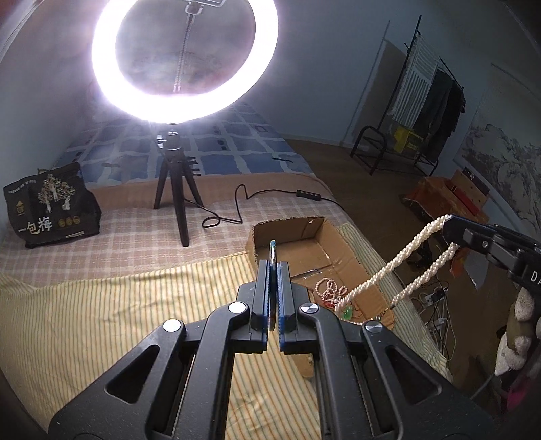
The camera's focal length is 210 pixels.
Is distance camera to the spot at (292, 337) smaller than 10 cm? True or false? true
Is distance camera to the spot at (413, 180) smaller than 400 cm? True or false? true
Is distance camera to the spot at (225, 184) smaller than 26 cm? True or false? false
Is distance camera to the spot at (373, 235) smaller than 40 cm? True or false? false
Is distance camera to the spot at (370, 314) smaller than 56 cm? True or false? true
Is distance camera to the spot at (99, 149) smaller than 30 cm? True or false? false
